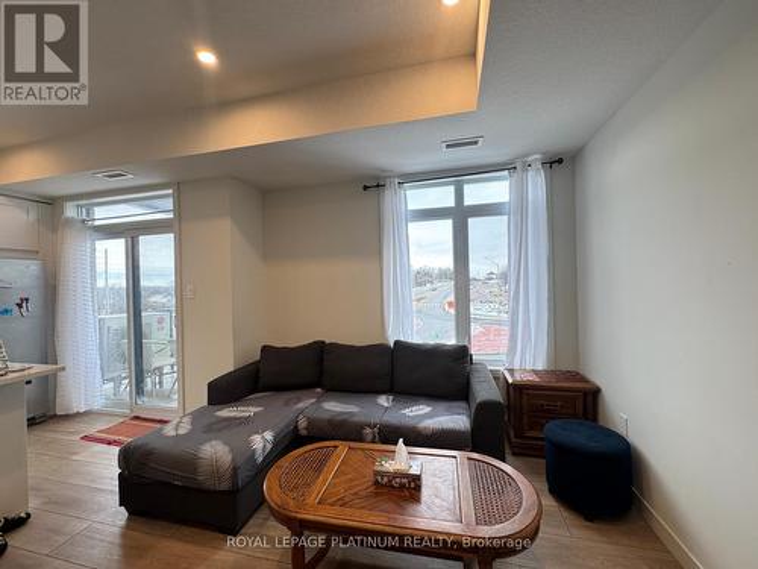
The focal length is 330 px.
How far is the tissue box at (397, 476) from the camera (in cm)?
147.9
